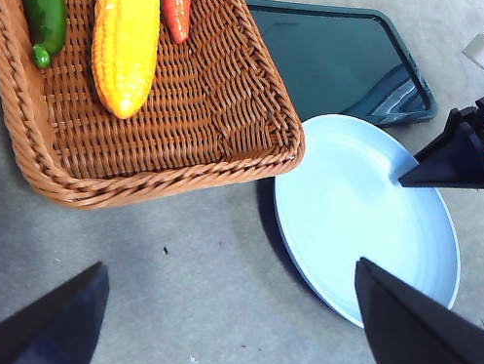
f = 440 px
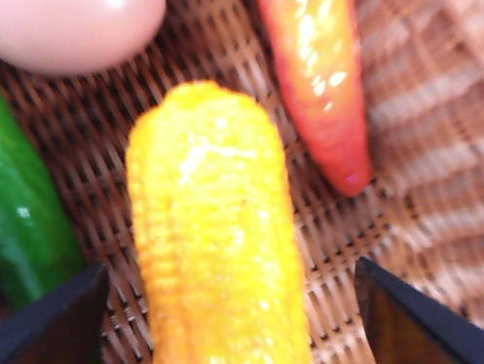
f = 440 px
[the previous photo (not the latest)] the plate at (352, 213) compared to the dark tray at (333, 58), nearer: the plate
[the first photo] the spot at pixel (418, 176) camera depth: 0.432 meters
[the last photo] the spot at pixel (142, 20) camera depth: 0.146 meters
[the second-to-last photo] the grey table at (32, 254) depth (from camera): 0.271 meters
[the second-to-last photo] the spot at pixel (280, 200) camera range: 0.367 meters
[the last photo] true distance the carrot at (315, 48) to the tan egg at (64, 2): 0.079 meters
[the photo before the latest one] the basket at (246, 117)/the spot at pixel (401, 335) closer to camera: the spot at pixel (401, 335)
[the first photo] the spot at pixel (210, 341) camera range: 0.302 meters
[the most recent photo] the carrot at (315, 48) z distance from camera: 0.141 meters
